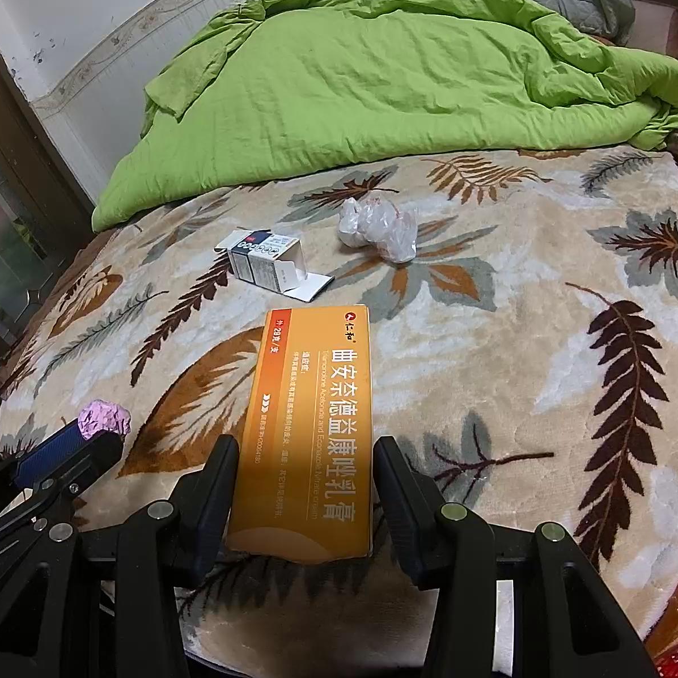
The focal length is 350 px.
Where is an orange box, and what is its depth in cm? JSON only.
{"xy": [302, 487], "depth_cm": 10.7}
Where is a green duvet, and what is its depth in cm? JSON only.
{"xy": [387, 59], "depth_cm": 41.8}
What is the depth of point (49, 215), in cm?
86.9
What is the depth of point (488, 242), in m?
0.253
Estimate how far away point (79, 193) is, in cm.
95.1
